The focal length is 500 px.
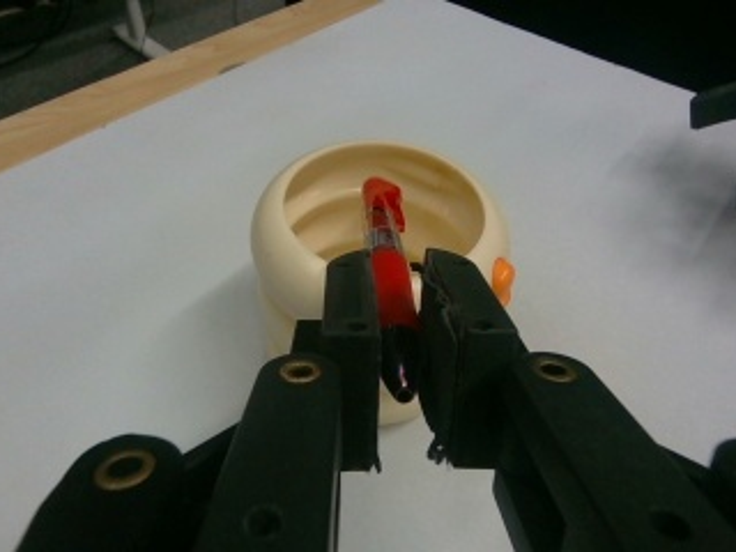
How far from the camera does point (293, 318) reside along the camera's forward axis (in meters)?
0.185

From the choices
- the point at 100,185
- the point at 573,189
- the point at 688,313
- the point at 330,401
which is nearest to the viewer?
the point at 330,401

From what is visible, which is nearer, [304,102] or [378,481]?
[378,481]

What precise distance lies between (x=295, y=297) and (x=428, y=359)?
94 millimetres

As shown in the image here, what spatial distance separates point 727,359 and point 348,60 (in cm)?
38.0

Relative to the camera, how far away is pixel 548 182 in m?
0.372

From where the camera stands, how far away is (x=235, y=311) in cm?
27.7

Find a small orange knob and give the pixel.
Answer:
(502, 279)

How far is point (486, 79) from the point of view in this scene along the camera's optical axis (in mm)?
465

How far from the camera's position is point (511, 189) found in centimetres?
36.3

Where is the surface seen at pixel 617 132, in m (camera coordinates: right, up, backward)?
(0.208, 0.120, -0.423)

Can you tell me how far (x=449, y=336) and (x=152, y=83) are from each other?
1.539 feet

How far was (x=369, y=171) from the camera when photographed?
0.764 feet

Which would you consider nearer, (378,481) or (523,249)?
(378,481)

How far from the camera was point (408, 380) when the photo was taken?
0.306ft

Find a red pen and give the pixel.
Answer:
[389, 261]

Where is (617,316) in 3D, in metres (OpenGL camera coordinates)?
(0.145, -0.024, -0.296)

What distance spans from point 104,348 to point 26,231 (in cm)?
11.2

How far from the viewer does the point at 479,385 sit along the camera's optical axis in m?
0.078
